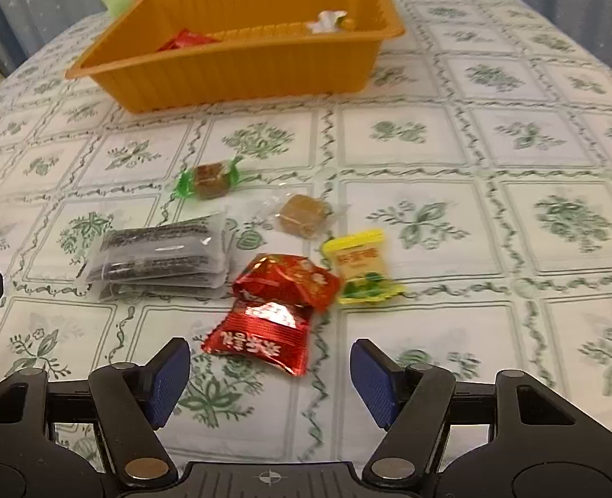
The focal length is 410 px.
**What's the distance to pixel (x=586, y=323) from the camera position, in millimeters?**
Somewhere near 171 millimeters.

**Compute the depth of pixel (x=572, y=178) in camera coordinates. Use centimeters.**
I'd say 23.6 centimeters.

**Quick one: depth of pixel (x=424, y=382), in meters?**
About 0.088 meters.

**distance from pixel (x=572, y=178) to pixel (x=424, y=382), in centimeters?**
My estimate is 22.5 centimeters.

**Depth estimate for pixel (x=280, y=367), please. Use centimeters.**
It's roughly 17.3 centimeters from the lens.

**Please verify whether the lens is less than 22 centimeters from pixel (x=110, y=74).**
no

